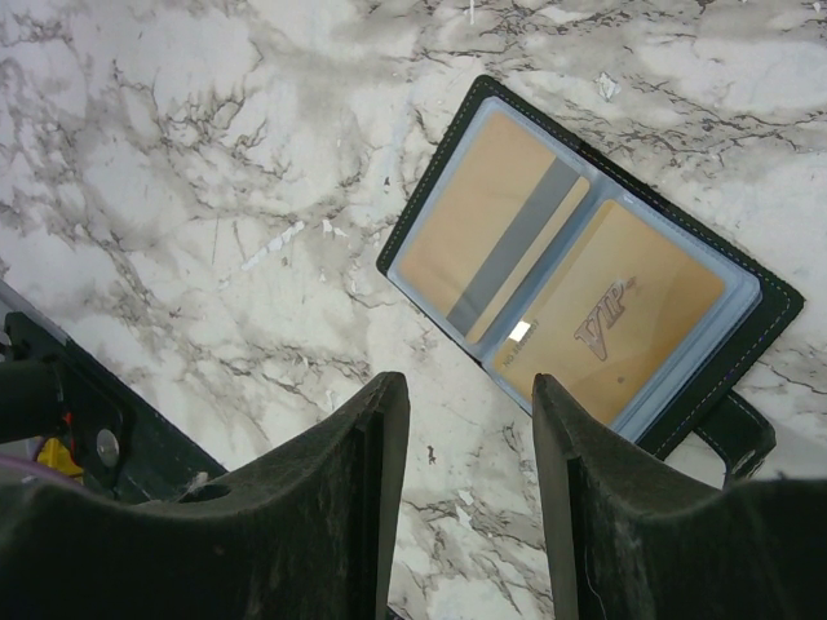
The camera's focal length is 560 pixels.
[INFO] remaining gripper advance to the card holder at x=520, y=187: 4.1 in.
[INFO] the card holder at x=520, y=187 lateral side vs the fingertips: Right.
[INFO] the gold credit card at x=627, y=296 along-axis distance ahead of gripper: 2.3 in.
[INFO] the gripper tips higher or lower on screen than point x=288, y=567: Higher.
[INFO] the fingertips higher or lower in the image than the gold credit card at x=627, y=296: Lower.
